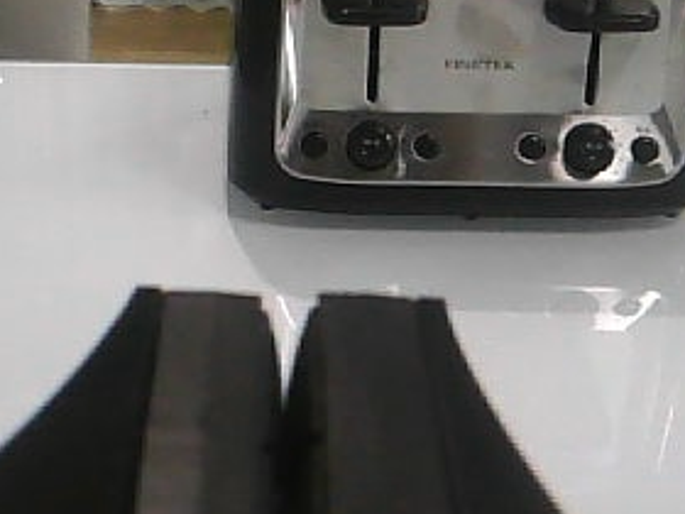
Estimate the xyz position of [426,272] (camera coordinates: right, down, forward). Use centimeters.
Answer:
(4.2, 0.8, 60.6)

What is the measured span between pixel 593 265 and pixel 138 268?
0.230 meters

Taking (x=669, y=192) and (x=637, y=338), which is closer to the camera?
(x=637, y=338)

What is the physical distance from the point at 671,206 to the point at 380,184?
0.513 ft

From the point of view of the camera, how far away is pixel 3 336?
533 mm

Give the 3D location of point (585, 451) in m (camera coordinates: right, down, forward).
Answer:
(0.092, 0.072, 0.473)

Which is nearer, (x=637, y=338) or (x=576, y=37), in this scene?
(x=637, y=338)

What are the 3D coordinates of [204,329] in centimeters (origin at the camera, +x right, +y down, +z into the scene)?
(-1.2, 0.6, 10.8)

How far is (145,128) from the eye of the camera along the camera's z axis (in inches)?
30.80

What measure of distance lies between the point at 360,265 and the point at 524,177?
10.3cm

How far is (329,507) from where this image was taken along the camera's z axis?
0.086 metres

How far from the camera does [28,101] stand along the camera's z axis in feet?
2.689

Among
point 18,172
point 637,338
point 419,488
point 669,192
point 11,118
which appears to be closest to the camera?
point 419,488

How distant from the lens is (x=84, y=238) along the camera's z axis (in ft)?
2.056

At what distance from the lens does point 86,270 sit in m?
0.595

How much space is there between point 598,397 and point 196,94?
1.423 ft

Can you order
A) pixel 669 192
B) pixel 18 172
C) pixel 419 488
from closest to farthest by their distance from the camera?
pixel 419 488 → pixel 669 192 → pixel 18 172

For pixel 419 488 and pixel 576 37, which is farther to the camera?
pixel 576 37

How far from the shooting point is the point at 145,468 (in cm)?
8.9

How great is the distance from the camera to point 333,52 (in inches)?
24.18

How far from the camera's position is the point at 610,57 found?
621 millimetres

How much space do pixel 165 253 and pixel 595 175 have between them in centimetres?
22.9

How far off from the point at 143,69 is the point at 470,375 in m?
0.823
